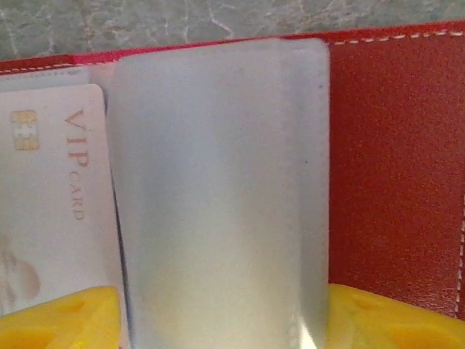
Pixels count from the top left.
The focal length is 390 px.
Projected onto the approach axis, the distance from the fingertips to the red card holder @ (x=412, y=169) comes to 13 millimetres.
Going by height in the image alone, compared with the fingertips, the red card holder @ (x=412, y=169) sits higher.
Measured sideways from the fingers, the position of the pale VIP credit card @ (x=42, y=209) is 52 millimetres to the left.
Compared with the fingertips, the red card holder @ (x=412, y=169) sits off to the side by 46 millimetres to the right.
